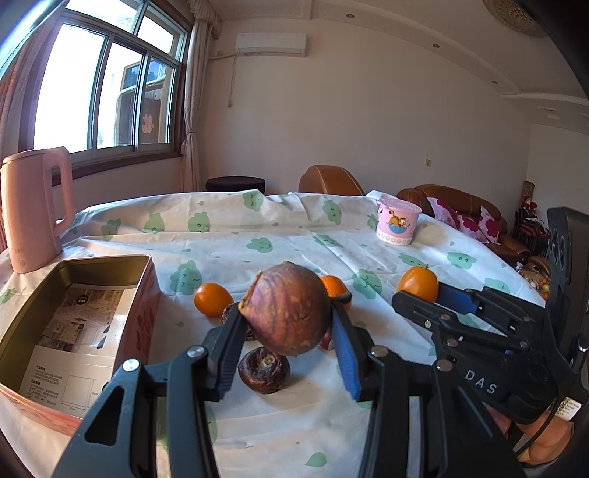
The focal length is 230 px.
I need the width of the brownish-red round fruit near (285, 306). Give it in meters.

Around 0.043 m across.

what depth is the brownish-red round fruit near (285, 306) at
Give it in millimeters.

98 mm from the camera.

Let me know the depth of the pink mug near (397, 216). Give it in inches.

The camera is 16.5 in from the pink mug near (397, 216).

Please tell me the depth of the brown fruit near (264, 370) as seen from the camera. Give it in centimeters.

About 14.1 cm from the camera.

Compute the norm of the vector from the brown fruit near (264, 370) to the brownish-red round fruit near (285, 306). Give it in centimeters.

My estimate is 7.5 cm.

